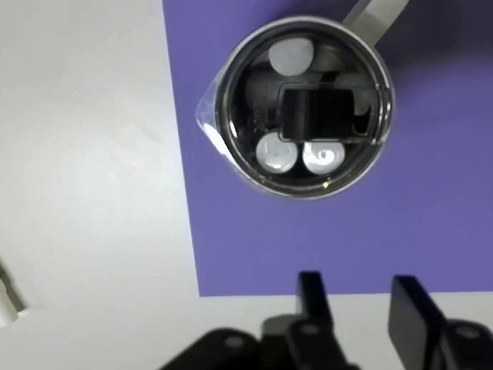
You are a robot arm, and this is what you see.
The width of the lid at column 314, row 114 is 84 millimeters.
